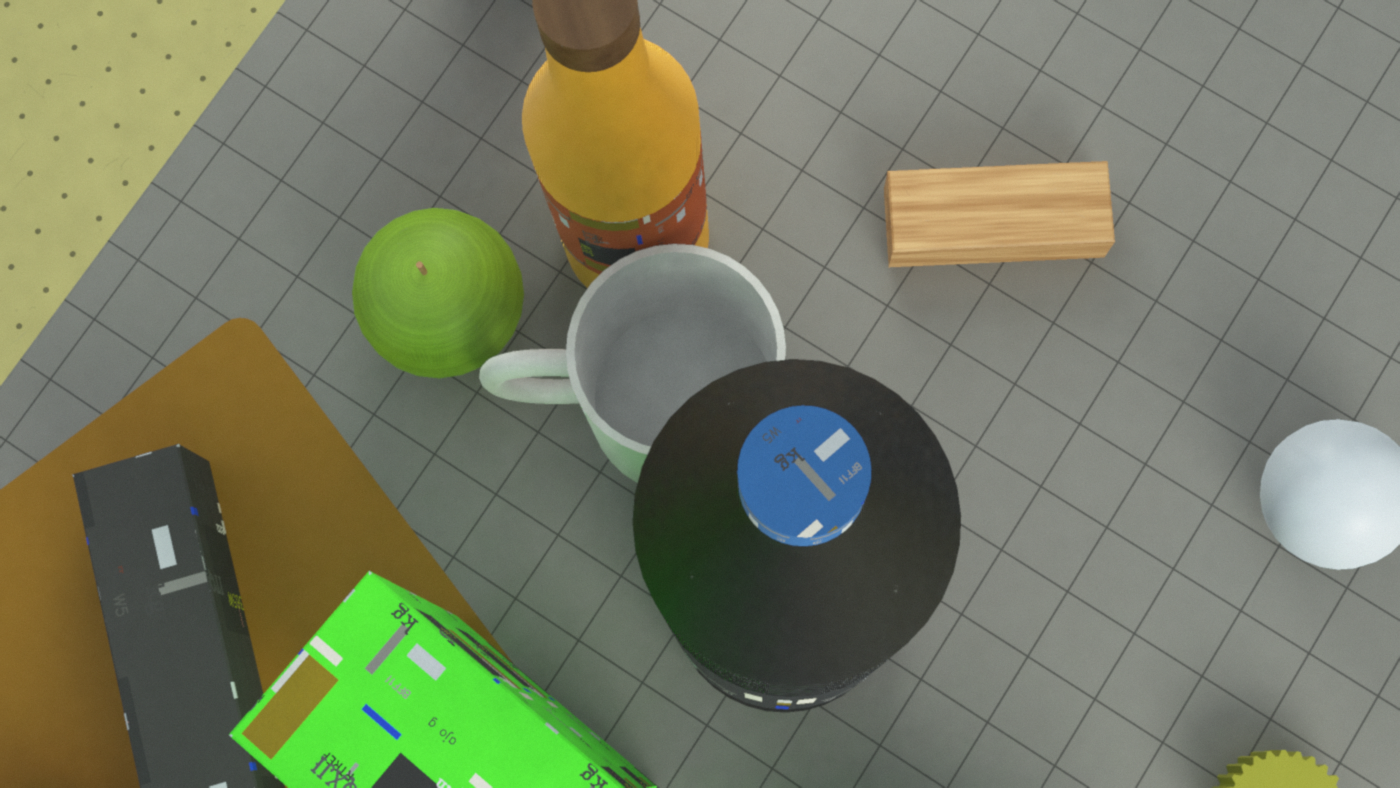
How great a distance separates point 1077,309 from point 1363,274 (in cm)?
11.7

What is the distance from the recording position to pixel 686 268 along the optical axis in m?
0.665

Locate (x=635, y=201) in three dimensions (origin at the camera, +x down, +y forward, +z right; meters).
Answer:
(-0.065, 0.600, -0.022)

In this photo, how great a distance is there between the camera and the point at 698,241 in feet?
2.292

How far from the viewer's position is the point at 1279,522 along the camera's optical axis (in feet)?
2.198

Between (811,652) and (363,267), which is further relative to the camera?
(363,267)

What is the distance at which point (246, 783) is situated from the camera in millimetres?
656

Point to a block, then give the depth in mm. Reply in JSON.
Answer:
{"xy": [998, 214], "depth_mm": 710}

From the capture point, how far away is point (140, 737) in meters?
0.660

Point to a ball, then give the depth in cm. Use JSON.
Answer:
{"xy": [1334, 494], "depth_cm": 65.2}

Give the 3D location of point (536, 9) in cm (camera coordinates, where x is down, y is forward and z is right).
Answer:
(-11.0, 51.1, -4.7)

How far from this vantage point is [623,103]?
554mm

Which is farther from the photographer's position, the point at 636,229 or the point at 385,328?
the point at 385,328

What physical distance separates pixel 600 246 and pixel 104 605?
23.1 cm

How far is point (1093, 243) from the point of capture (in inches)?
27.88

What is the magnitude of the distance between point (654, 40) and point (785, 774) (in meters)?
0.309

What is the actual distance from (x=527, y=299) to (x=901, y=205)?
15.7 cm

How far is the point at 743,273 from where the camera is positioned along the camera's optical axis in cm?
64.3

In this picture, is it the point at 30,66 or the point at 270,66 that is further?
the point at 30,66
